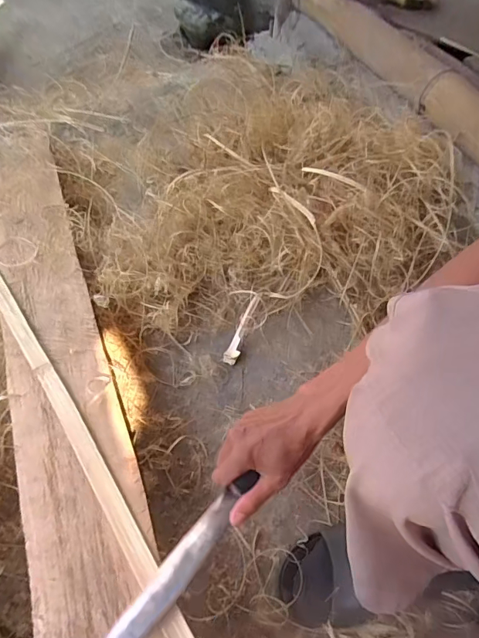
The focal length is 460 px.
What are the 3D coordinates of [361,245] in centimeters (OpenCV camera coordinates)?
(19.7, -11.1, 73.7)

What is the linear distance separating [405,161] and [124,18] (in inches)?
42.77

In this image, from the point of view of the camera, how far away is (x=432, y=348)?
17.2cm

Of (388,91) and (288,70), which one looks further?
(288,70)

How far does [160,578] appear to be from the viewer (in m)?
0.42

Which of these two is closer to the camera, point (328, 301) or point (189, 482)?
point (189, 482)

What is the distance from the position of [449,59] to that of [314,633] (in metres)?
0.97

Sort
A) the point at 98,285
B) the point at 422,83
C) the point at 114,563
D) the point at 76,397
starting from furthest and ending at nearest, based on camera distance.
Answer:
the point at 422,83, the point at 98,285, the point at 76,397, the point at 114,563

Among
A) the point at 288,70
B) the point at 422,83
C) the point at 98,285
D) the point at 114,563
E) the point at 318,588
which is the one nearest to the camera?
the point at 114,563

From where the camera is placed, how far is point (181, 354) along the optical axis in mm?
711

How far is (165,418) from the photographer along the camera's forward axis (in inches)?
25.15

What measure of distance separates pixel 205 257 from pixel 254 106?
0.34m

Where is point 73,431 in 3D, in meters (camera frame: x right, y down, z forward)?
(-0.195, 0.137, 0.532)

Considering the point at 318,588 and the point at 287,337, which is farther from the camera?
the point at 287,337

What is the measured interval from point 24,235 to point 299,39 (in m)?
0.78

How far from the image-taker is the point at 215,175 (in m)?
0.82

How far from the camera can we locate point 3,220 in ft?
2.52

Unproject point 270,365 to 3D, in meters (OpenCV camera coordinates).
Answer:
(0.050, 0.078, 0.700)

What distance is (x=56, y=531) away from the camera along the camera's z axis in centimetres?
45.7

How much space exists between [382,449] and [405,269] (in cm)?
63.8

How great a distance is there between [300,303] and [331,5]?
67.8 cm

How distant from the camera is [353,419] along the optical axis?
0.674 feet

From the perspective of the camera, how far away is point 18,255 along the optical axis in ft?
2.36
